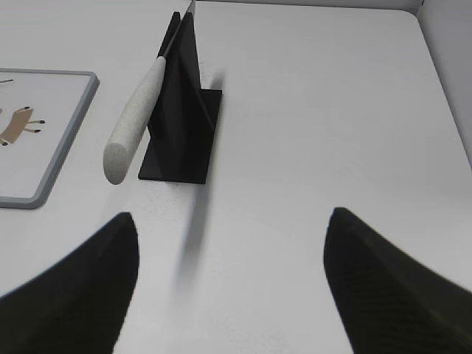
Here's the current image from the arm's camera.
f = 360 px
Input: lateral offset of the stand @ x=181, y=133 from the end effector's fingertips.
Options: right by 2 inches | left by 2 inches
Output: left by 2 inches
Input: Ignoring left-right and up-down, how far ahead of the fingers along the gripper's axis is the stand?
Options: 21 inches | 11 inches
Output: 11 inches
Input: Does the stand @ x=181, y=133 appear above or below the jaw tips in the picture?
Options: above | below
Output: above
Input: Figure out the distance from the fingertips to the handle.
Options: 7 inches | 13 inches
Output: 7 inches
